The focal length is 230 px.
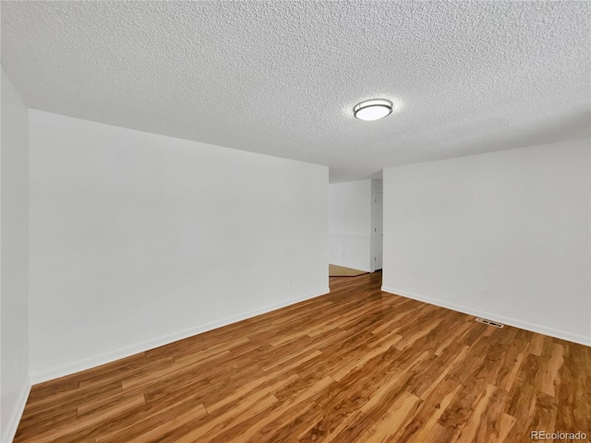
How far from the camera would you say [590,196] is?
8.55ft

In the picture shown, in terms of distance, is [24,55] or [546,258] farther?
[546,258]

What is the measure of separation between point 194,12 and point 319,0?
1.81ft

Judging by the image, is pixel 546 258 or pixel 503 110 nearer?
pixel 503 110

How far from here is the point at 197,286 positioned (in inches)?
113

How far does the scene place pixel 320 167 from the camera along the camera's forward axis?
429cm

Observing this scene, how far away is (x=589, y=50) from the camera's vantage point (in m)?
1.25

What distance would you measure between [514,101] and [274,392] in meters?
3.03

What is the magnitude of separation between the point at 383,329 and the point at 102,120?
3865 mm

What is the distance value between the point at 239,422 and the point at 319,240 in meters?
3.02

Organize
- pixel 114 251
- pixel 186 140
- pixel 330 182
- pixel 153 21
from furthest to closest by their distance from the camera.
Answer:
pixel 330 182 → pixel 186 140 → pixel 114 251 → pixel 153 21

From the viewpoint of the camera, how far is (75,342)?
2143mm

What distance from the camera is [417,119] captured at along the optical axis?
2166mm

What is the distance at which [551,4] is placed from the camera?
98 cm

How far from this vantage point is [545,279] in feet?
9.50

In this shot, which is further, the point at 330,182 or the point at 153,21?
the point at 330,182

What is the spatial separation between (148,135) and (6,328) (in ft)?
6.43

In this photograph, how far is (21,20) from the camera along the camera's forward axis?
1.07 metres

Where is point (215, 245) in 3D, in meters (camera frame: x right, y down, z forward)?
(-1.05, 0.32, 3.04)

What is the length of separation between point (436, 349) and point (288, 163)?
3158 mm

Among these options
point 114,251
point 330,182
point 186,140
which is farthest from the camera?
point 330,182

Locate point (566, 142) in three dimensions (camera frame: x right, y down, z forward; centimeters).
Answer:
(324, -94, 275)

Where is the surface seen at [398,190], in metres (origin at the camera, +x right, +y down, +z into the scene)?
(1.93, -0.58, 4.32)
